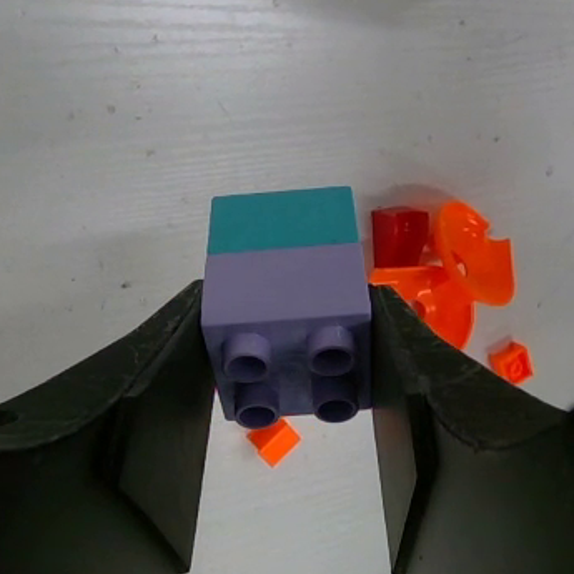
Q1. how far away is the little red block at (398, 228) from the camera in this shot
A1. Roughly 258 millimeters.

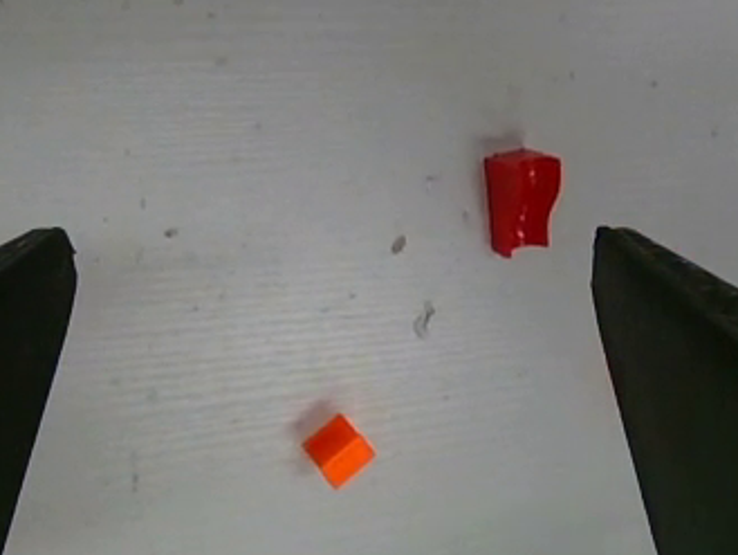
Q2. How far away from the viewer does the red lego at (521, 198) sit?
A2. Roughly 270 millimeters.

